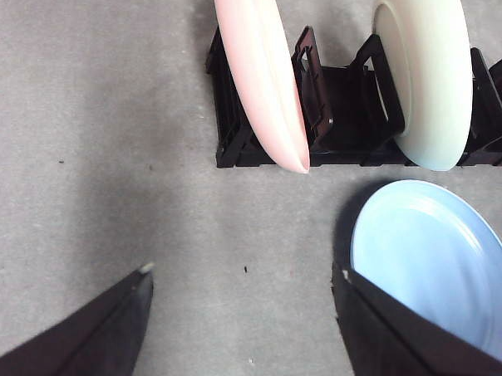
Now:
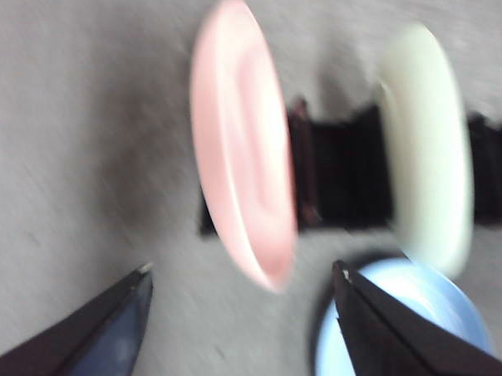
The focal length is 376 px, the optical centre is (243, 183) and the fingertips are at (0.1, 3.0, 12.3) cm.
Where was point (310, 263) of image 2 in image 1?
[326, 191]
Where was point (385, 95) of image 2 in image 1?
[387, 10]
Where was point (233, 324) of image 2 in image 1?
[255, 242]
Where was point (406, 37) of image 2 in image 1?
out of view
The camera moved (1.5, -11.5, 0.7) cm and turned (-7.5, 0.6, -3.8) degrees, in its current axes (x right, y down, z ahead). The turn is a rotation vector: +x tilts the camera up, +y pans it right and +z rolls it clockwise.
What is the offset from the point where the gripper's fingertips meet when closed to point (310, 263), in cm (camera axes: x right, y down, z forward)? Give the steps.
In image 1: (326, 191)
Lens distortion: small
With the camera's turn undone = (326, 191) rotated by (7.5, -0.6, 3.8) degrees = (323, 147)
Disparity in y = 147 - 263 = -116 px
Pixels from centre = 147 - 183 = -36 px
Depth = (focal length · move down - pixels from centre · move ahead) / disparity = (376 · (-11.5) - (-36) · 0.7) / (-116) = (-4324 - (-25.2)) / (-116) = -4298.8 / (-116) = 37.1 cm
Right of the camera = (x - centre x) · depth / focal length = (310 - 243) · 37.1 / 376 = 6.6 cm
Down from the camera = (y - centre y) · depth / focal length = (263 - 183) · 37.1 / 376 = 7.9 cm
Offset = (right, down, depth) - fingertips = (6.6, 7.9, 37.1) - (0.1, 3.0, 12.3) = (6.5, 4.9, 24.8) cm
Is that point where the fingertips would close? no
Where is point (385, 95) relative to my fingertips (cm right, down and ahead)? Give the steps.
In image 1: (387, 10)
Lens distortion: small
With the camera's turn undone = (387, 10) rotated by (7.5, -0.6, 3.8) degrees = (406, -42)
Disparity in y = -42 - 95 = -137 px
Pixels from centre = -42 - 183 = -225 px
Depth = (focal length · move down - pixels from centre · move ahead) / disparity = (376 · (-11.5) - (-225) · 0.7) / (-137) = (-4324 - (-157.5)) / (-137) = -4166.5 / (-137) = 30.4 cm
Right of the camera = (x - centre x) · depth / focal length = (385 - 243) · 30.4 / 376 = 11.5 cm
Down from the camera = (y - centre y) · depth / focal length = (95 - 183) · 30.4 / 376 = -7.1 cm
Offset = (right, down, depth) - fingertips = (11.5, -7.1, 30.4) - (0.1, 3.0, 12.3) = (11.4, -10.1, 18.1) cm
Is that point where the fingertips would close? no
